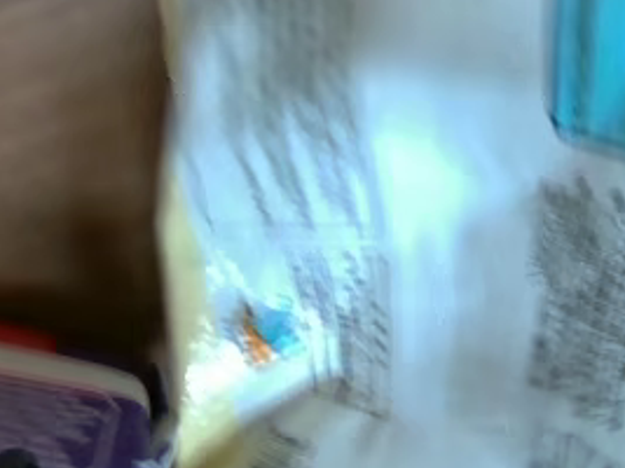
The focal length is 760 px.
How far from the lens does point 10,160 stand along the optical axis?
7.27 inches

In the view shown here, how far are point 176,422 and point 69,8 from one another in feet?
0.316

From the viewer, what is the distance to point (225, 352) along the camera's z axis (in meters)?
0.170

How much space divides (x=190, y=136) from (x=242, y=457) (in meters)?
0.072

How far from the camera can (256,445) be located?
0.172 meters

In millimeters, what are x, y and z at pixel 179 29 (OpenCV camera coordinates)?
(-30, -47, 175)

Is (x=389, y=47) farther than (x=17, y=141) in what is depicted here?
No

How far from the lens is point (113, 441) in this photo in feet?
0.532

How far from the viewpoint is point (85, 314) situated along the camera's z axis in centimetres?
19.8

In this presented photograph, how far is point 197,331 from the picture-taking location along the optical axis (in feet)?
0.554

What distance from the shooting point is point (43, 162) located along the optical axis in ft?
0.608

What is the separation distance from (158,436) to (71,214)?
5.9 centimetres

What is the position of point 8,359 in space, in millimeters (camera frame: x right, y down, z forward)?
(-67, 28, 174)

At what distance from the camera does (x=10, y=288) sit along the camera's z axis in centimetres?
19.4

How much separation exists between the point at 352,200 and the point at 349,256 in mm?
12

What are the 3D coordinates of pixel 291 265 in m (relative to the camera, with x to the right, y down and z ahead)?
(-0.004, 0.007, 0.166)

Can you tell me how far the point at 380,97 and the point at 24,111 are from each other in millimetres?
85

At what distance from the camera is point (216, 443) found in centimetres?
17.2

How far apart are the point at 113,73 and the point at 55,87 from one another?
0.045 feet
